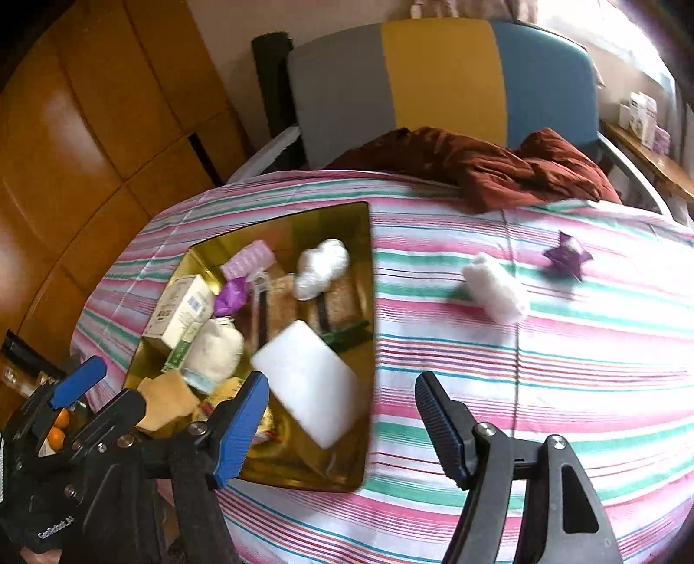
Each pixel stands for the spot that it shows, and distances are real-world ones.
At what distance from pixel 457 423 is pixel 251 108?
1.563 metres

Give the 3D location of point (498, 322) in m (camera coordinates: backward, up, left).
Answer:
(-0.212, -0.017, -0.143)

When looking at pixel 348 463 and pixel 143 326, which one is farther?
pixel 143 326

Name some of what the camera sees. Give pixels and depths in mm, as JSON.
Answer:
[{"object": "white fluffy roll", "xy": [495, 291], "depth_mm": 201}, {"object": "brown cloth", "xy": [499, 169], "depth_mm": 289}, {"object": "purple paper star", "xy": [566, 256], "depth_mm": 209}]

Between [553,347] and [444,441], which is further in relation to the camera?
[553,347]

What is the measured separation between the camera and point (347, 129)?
0.820 meters

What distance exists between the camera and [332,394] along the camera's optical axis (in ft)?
0.616

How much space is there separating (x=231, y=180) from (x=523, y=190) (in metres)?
0.726

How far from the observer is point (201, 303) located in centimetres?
30.2

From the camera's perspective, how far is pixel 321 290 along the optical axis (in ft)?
0.811

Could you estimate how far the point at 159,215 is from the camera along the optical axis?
695 mm

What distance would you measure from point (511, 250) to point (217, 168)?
1288 mm

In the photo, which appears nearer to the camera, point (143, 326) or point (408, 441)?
point (408, 441)

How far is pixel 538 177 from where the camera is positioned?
280 millimetres

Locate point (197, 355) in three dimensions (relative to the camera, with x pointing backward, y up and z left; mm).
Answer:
(-219, -49, 134)

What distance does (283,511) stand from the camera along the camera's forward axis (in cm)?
16.2

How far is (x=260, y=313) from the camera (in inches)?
10.49

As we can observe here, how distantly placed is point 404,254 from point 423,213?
80mm
